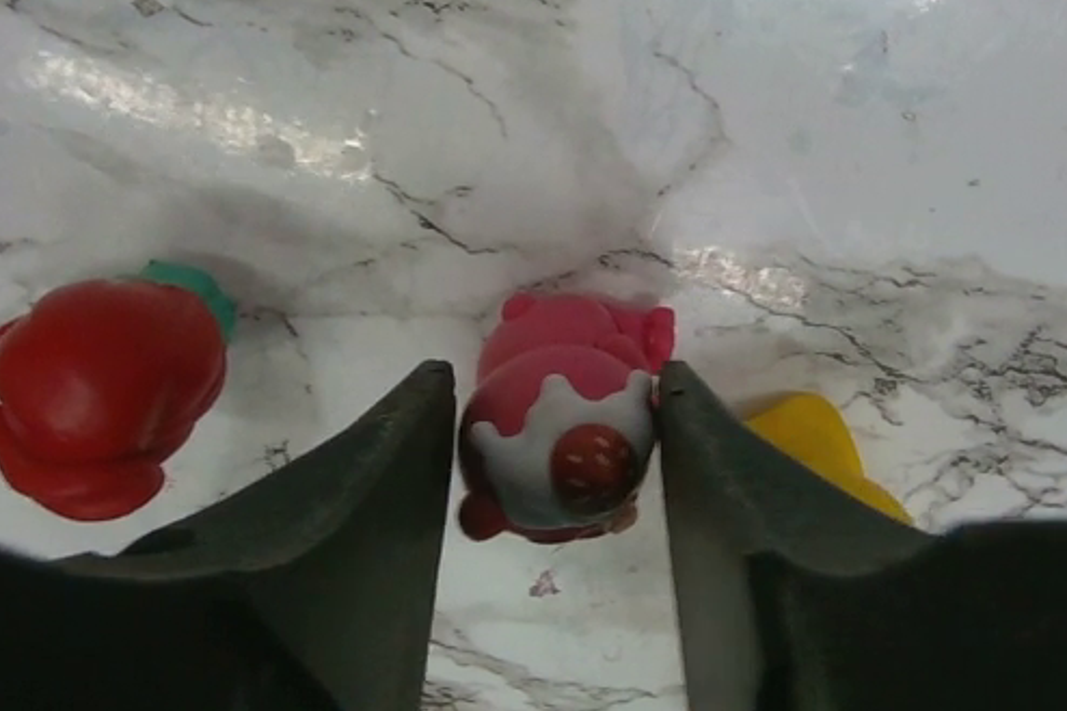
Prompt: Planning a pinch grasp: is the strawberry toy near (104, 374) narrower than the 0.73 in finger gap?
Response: no

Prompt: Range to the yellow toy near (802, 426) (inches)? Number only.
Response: 7.3

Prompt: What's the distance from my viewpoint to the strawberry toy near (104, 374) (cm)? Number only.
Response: 13.4

